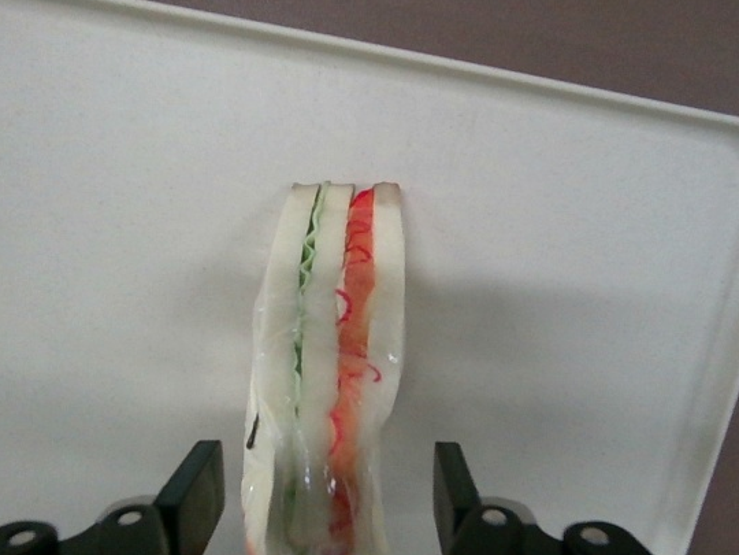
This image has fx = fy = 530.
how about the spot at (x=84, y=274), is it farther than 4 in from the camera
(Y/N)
Y.
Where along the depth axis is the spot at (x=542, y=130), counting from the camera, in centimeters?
It's roughly 22.3 cm from the lens.
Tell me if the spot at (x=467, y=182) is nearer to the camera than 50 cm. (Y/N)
Y.
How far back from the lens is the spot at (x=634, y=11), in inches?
About 8.5 in.
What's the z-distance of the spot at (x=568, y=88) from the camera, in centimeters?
About 21.7 cm from the camera.
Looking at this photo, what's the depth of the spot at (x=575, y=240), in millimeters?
I'd estimate 232 mm.
